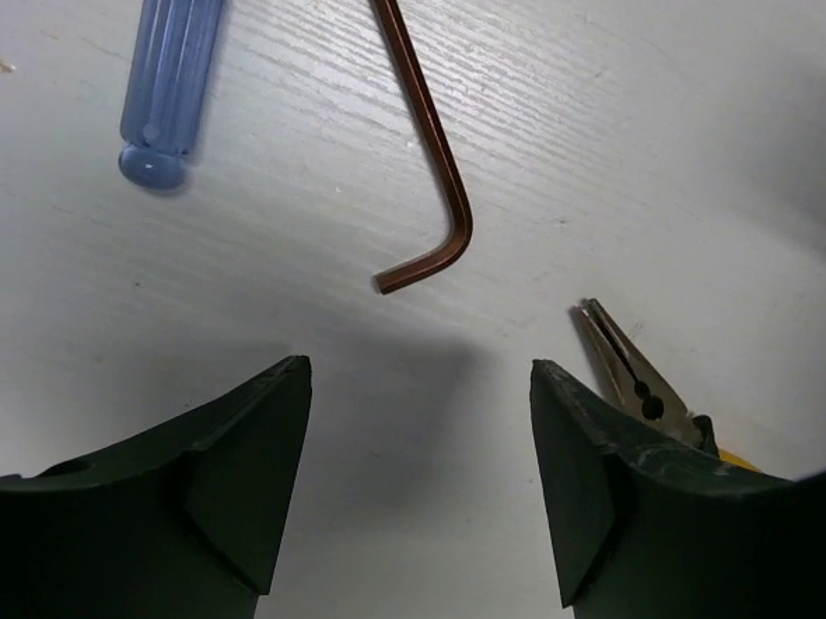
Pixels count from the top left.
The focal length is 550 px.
After a horizontal flip of the picture, which one should I tell a viewer is the leftmost, the hex key @ [438, 150] or the blue-handled screwdriver @ [171, 73]?
[a] the blue-handled screwdriver [b] the hex key
[b] the hex key

Going to the blue-handled screwdriver @ [171, 73] after the hex key @ [438, 150], would the gripper head left or right?
[a] right [b] left
[b] left

